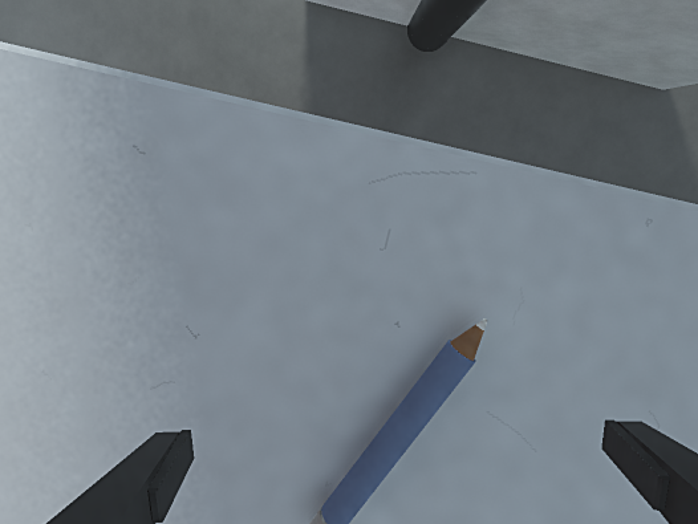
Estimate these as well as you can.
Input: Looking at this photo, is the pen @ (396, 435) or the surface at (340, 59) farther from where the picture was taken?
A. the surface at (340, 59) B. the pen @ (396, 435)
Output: A
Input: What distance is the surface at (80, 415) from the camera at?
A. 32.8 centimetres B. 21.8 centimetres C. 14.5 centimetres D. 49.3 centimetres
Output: C
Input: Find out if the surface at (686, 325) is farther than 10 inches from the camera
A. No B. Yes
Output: A
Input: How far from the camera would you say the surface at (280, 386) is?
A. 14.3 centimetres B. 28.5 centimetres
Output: A
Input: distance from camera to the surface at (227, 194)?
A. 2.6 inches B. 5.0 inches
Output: B
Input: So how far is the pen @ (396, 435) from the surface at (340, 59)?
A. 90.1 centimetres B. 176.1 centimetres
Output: A
